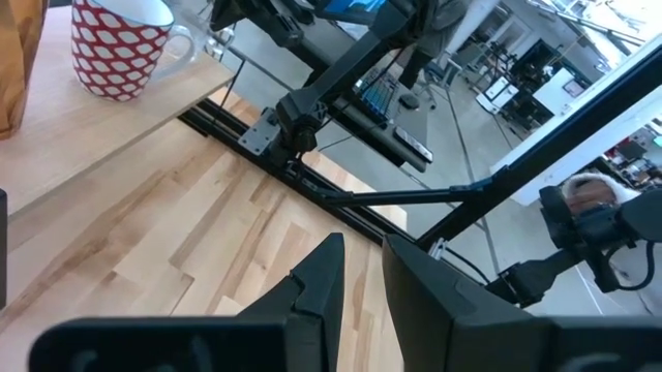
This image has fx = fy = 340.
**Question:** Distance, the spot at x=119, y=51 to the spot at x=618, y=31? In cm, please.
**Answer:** 542.2cm

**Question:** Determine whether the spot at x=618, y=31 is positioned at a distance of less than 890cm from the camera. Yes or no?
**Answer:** yes

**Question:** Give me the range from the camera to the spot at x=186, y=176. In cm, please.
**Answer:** 55.5cm

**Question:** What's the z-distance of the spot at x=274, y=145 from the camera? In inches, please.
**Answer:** 25.9in

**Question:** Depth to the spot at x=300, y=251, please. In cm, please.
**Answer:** 59.1cm

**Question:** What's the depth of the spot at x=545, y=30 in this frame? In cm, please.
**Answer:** 424.5cm

